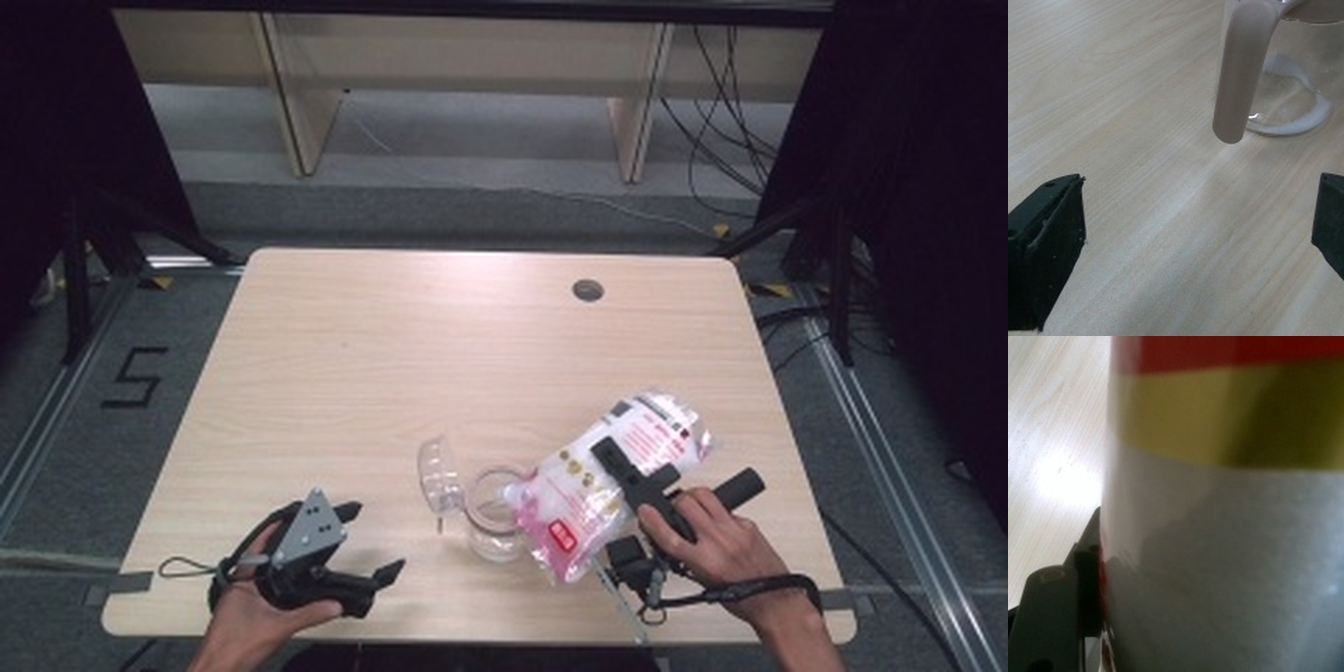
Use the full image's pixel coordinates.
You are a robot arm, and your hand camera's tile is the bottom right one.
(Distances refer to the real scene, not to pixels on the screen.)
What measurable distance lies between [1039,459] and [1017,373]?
0.273 feet

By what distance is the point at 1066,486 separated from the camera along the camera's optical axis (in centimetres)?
33.2

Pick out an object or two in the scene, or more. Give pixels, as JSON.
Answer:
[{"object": "bag", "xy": [1250, 546]}]

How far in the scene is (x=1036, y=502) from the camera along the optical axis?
11.11 inches

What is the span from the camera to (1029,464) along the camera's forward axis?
0.25m

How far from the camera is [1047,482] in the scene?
0.949 ft

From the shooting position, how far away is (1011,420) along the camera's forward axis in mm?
205

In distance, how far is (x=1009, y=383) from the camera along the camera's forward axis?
0.626ft

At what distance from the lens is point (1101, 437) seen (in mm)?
375

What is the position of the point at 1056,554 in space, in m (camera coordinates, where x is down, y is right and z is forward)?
(0.066, -0.154, 0.382)

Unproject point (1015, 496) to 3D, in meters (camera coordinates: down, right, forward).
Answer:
(-0.006, -0.134, 0.246)

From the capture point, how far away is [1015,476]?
23.6cm

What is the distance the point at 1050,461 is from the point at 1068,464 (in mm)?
39
